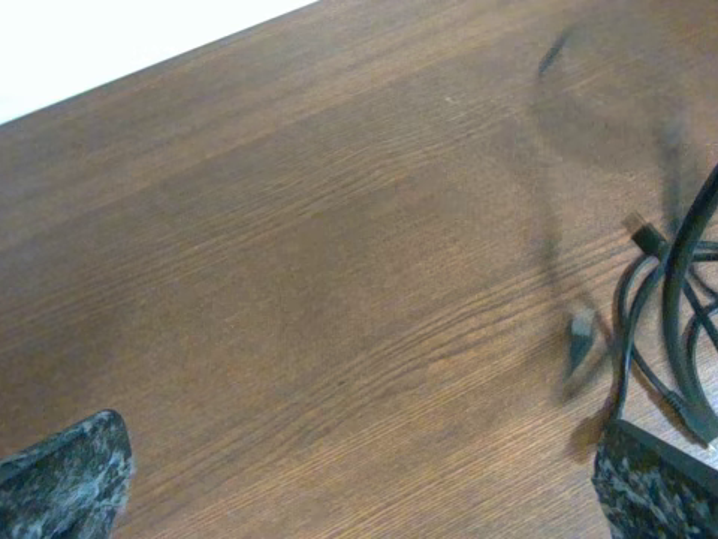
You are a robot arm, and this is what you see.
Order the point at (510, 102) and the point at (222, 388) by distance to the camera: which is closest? That would be the point at (222, 388).
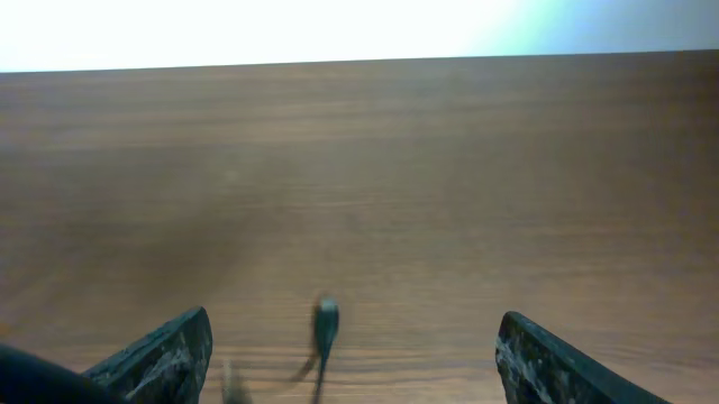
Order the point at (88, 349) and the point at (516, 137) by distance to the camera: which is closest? That would be the point at (88, 349).
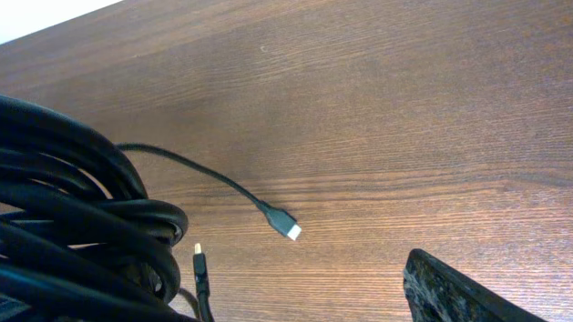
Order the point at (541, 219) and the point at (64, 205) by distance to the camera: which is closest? That would be the point at (64, 205).
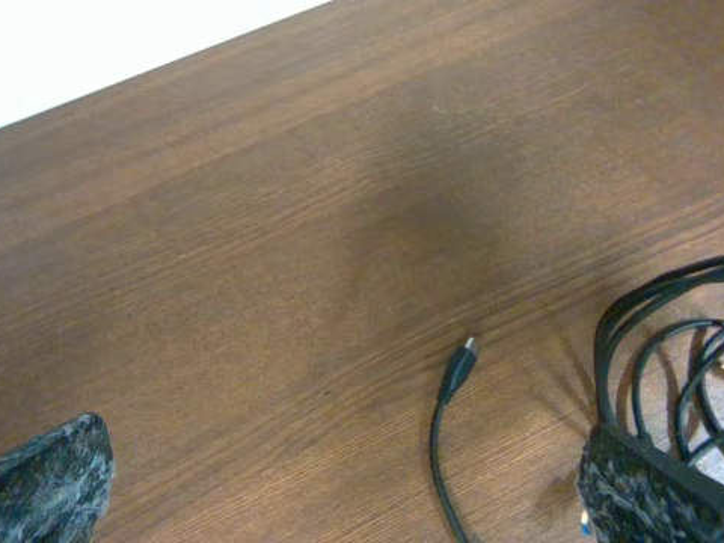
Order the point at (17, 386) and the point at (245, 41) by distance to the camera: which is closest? That would be the point at (17, 386).
